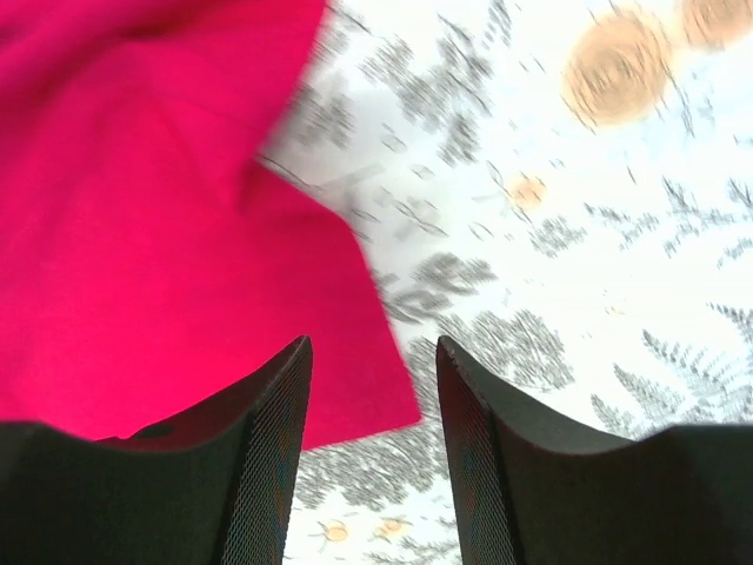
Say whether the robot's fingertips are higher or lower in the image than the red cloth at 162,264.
Lower
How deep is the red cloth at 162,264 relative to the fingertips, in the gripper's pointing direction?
Approx. 4.6 cm
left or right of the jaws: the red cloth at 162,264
Left
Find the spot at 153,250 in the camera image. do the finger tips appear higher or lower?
Lower
